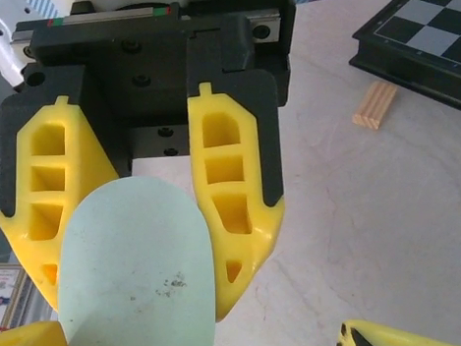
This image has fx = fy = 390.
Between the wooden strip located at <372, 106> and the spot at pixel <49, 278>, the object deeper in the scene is the wooden strip located at <372, 106>.
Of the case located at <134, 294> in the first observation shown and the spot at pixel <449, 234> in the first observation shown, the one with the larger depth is the spot at pixel <449, 234> in the first observation shown.
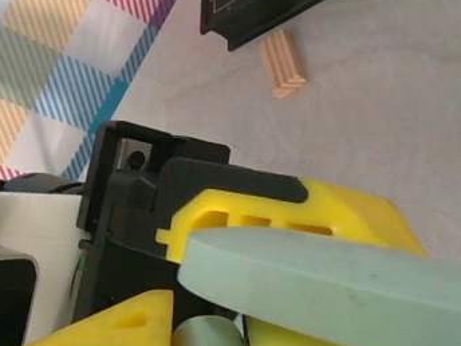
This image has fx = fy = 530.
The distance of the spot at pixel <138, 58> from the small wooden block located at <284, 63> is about 33 centimetres.
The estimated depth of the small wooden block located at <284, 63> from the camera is 45 centimetres.
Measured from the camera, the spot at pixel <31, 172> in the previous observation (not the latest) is 11 centimetres away.
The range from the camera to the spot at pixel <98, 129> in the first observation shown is 13 centimetres.
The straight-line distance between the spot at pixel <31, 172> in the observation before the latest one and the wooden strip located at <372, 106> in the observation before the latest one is 42 centimetres.
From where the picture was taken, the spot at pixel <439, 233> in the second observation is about 34 centimetres away.
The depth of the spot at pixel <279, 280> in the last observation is 8 centimetres.
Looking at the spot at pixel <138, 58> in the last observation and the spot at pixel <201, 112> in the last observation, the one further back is the spot at pixel <138, 58> in the last observation.
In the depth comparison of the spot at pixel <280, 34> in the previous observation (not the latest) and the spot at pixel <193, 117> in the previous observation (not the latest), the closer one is the spot at pixel <193, 117> in the previous observation (not the latest).
